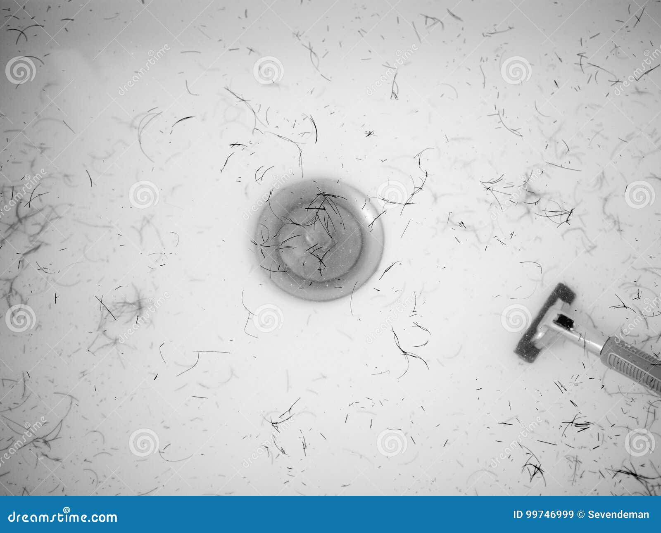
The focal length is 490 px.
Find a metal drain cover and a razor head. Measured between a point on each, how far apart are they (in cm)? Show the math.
Metal drain cover: at (319, 239), depth ≈ 24.0 cm
Razor head: at (533, 329), depth ≈ 24.6 cm
Gap across the image ≈ 11.5 cm
Depth gap = 24.6 - 24.0 = 0.6 cm
Straight-line distance = sqrt(gap across the image^2 + depth gap^2) = sqrt(11.5^2 + 0.6^2) = 11.5 cm
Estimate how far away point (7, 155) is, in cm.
24.3
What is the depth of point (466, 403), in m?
0.253
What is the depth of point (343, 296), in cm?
24.7
